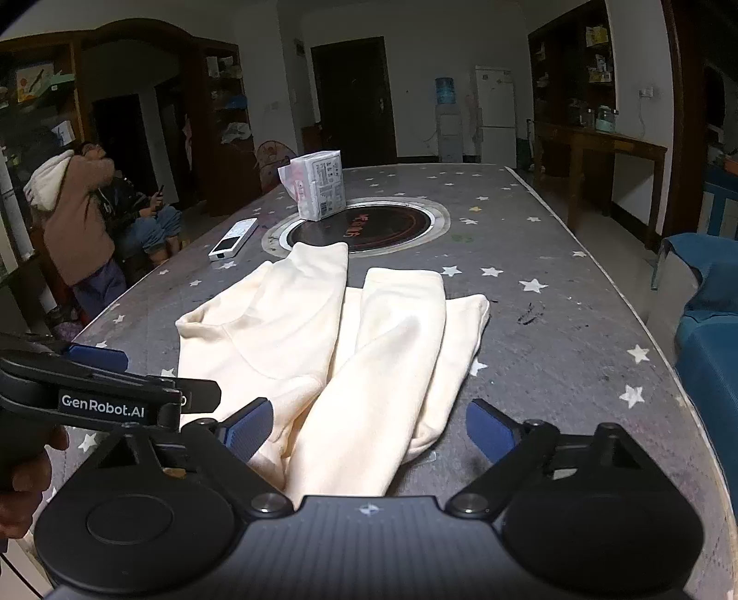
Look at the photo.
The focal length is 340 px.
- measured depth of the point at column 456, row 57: 351.0 centimetres.
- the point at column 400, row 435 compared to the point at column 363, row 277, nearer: The point at column 400, row 435.
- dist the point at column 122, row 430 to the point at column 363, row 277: 33.2 centimetres.
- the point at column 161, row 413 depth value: 12.2 centimetres.
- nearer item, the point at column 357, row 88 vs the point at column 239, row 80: The point at column 239, row 80.
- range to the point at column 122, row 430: 7.1 centimetres.
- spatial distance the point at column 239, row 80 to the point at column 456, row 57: 286.0 centimetres.
